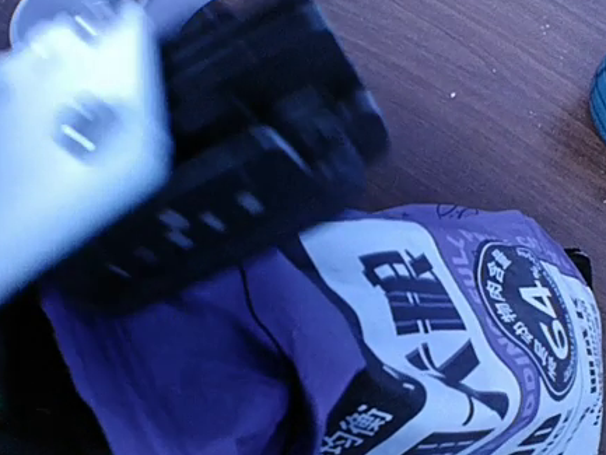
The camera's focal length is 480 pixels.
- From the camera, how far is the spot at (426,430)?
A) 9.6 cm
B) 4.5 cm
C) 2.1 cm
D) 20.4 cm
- A
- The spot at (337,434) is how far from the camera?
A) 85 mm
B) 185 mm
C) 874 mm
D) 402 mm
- A
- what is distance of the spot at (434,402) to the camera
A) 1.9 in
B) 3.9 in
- B
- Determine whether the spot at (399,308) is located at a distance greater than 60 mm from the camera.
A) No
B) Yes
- B
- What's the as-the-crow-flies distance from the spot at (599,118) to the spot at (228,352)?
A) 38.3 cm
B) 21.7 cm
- A
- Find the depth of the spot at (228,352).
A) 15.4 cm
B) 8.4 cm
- B
